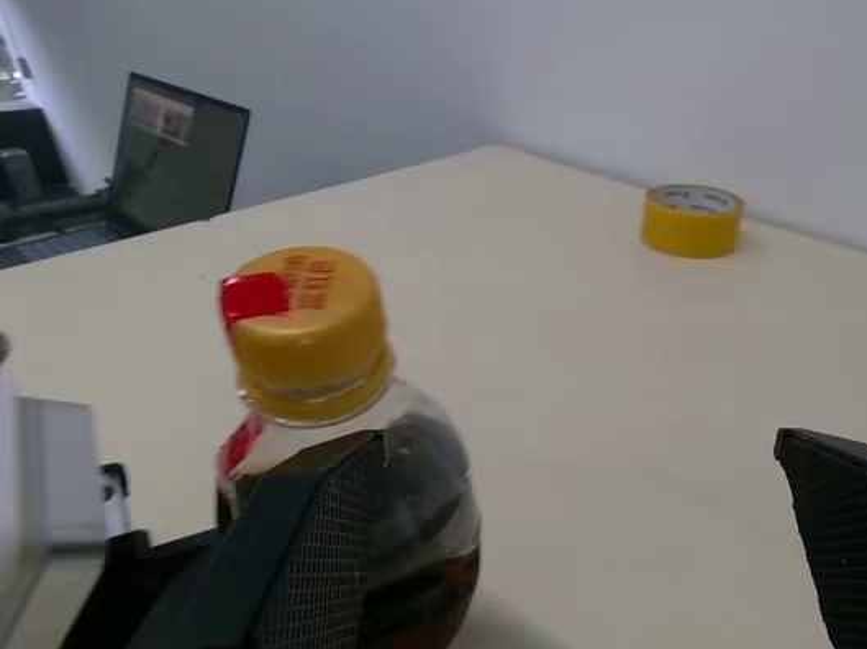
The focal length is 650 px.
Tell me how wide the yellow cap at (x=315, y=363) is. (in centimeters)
2.8
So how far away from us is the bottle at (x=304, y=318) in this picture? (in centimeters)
11.7
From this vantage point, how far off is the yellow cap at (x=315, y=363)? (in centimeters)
11.8
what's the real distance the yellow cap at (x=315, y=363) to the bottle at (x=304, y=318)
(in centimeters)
0.8
